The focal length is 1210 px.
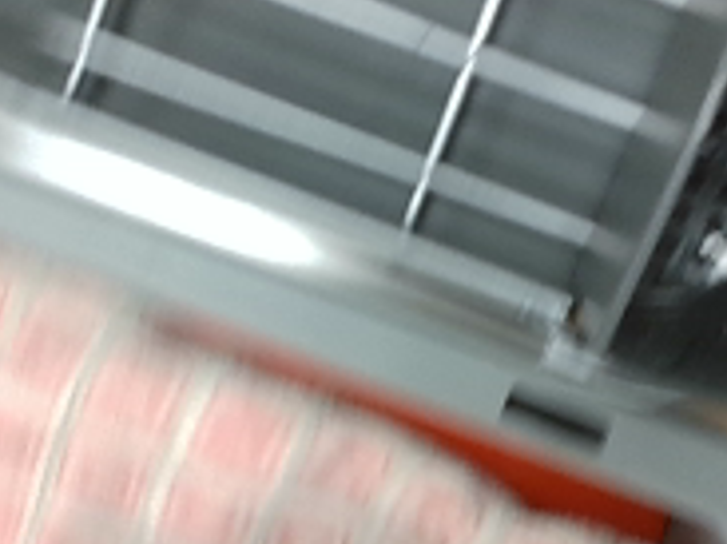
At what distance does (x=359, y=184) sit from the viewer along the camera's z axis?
300mm

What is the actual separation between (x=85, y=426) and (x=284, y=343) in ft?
0.165

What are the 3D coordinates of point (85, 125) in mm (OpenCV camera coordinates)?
(-68, -36, 299)

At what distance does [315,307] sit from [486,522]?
56mm

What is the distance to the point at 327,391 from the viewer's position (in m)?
0.248

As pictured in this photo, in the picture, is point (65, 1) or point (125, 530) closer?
point (125, 530)

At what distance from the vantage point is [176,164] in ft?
0.988

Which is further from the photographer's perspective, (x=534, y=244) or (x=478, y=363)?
(x=534, y=244)

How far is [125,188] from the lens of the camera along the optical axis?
21.9cm

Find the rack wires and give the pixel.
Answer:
(323,5)

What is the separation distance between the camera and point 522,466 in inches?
9.80

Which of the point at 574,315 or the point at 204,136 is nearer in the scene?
the point at 574,315

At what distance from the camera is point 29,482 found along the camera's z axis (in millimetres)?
251

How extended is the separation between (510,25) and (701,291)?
78 mm

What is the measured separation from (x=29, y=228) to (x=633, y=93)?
14.7cm

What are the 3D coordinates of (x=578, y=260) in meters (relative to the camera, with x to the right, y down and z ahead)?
(0.052, -0.003, 0.296)

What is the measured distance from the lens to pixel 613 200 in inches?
10.56

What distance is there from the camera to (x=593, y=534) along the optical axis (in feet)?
0.790
